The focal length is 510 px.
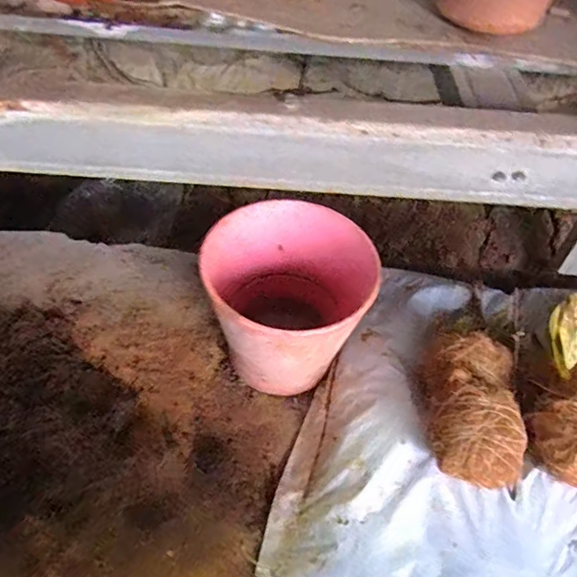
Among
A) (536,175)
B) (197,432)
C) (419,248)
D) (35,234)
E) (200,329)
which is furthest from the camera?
(419,248)

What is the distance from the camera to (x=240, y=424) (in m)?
0.503

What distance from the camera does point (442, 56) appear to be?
0.534 metres

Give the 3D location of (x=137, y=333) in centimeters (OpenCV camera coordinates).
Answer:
(-16.4, 4.9, 55.7)

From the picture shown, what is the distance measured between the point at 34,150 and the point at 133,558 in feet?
1.159

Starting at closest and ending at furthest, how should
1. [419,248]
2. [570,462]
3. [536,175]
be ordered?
[570,462] → [536,175] → [419,248]

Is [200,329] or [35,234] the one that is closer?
[200,329]

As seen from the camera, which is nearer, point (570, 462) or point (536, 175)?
point (570, 462)

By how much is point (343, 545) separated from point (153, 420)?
20.8 centimetres

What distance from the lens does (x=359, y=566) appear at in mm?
405

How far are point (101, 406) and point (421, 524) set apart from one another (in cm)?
30.6

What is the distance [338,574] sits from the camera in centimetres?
40.5

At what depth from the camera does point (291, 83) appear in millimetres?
866

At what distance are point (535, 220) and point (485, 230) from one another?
9.6 centimetres

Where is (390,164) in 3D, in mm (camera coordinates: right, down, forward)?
(87, -106, 438)

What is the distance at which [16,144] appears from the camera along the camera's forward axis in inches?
17.19

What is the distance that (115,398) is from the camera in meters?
0.500

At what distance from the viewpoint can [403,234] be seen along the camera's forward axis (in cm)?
107.1

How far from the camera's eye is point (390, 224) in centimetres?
106.1

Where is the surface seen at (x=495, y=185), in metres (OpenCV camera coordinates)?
(0.182, -0.091, 0.449)

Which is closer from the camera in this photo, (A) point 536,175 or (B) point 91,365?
(A) point 536,175

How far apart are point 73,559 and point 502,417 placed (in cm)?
36.5

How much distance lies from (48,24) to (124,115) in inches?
7.80
